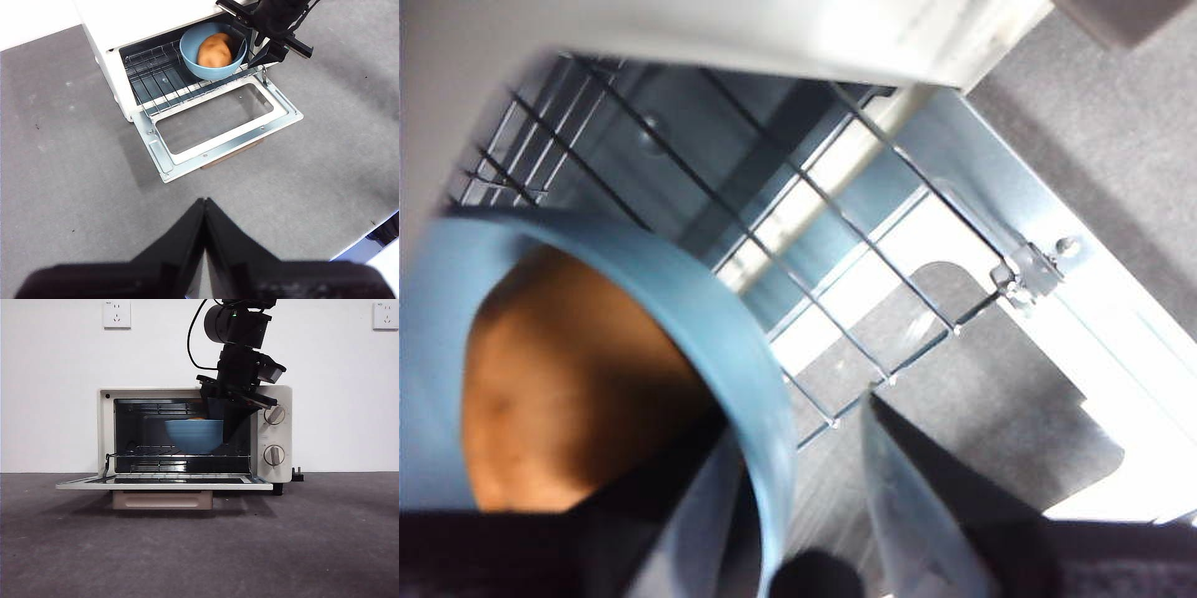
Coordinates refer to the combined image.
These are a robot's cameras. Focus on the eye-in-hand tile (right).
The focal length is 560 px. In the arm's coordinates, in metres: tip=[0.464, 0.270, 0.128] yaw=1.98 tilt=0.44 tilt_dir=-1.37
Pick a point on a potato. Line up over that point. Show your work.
Potato: pixel (563, 375)
Spot straight below the gripper: (807, 405)
Gap right in the picture ~ -0.035 m
Gap up in the picture ~ 0.016 m
Picture right, in the arm's axes = (cos(yaw), sin(yaw)) = (cos(1.98), sin(1.98)) = (-0.398, 0.917)
Picture up, in the arm's axes = (-sin(yaw), cos(yaw)) = (-0.917, -0.398)
Move = gap right * picture right + gap up * picture up = -0.035 * (-0.398, 0.917) + 0.016 * (-0.917, -0.398) = (-0.001, -0.038) m
Goal = tip + move = (0.464, 0.270) + (-0.001, -0.038) = (0.463, 0.232) m
Distance to move = sqrt((-0.001)**2 + (-0.038)**2) = 0.038 m
Lined up to begin with (within 0.02 m)? 0.038 >= 0.02, so no
